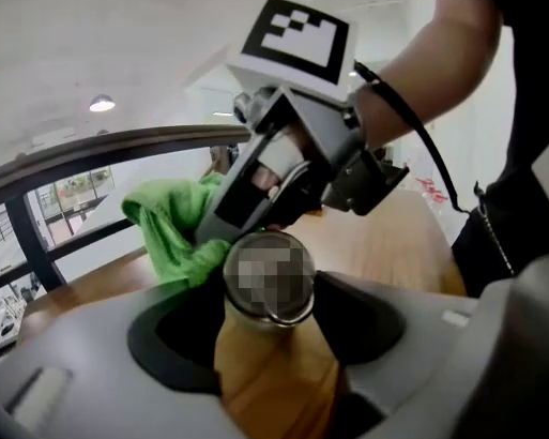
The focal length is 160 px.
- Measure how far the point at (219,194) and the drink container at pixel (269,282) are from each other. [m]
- approximately 0.067m
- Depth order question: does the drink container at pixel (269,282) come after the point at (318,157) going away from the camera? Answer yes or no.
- no
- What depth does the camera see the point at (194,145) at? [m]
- approximately 0.453m
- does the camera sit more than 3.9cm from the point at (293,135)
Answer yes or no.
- yes
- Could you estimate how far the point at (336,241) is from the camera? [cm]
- approximately 30.7cm
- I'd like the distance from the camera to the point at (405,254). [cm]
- approximately 23.9cm
